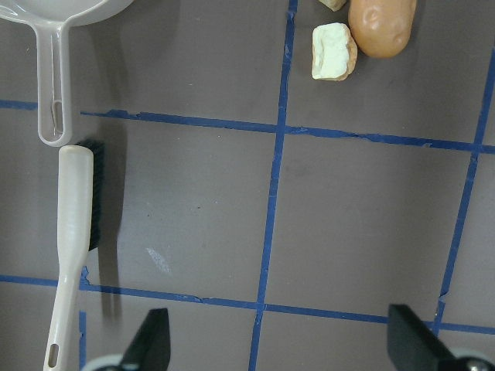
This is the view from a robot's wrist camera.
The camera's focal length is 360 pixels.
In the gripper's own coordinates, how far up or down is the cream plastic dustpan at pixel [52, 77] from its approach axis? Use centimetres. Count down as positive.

-14.4

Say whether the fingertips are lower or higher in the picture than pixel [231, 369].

higher

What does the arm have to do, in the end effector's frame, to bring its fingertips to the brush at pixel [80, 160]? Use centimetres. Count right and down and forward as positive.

[-20.1, -5.9, 24.9]

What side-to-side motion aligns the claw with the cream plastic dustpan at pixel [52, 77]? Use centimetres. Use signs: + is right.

-21.3

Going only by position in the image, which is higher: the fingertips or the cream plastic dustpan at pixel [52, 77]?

the cream plastic dustpan at pixel [52, 77]

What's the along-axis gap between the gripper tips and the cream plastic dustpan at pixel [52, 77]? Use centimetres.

22.2

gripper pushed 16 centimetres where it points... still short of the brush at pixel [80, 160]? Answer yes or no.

yes

